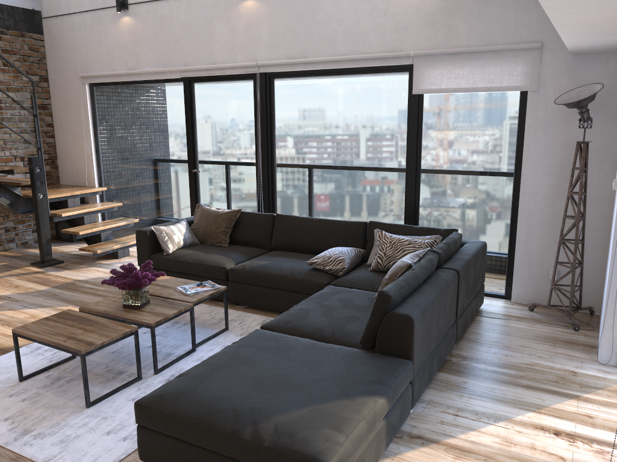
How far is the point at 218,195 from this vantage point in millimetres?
6124

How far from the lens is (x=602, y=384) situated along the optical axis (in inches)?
128

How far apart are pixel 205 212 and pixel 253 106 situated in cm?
125

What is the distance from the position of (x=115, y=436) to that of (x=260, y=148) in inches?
140

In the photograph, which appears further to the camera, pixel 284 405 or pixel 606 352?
pixel 606 352

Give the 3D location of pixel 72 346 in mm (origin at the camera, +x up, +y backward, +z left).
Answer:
(-600, -2993, 1325)

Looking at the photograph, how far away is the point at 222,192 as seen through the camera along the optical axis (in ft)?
20.0

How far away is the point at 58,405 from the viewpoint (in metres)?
3.04

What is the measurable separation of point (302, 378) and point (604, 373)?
208cm

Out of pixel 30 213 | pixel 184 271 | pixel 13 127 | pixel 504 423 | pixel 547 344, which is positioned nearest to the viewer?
pixel 504 423

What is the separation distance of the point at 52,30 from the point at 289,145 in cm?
368

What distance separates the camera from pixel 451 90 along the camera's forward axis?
180 inches

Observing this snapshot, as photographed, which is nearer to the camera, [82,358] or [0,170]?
[82,358]

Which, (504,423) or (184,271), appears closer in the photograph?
(504,423)

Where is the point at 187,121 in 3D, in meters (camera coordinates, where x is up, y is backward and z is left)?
(1.34, -6.08, 1.37)

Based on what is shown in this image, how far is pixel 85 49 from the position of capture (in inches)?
258

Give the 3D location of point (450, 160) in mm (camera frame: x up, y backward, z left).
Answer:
(702, -4785, -1271)

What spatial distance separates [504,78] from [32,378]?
13.5ft

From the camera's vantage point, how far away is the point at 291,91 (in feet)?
17.7

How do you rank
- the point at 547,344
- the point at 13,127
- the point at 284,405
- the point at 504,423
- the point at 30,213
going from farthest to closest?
the point at 30,213, the point at 13,127, the point at 547,344, the point at 504,423, the point at 284,405

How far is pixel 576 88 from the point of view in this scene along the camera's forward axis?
13.1 ft

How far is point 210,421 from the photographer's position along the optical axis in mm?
2244

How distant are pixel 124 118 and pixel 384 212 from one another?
3.52 m
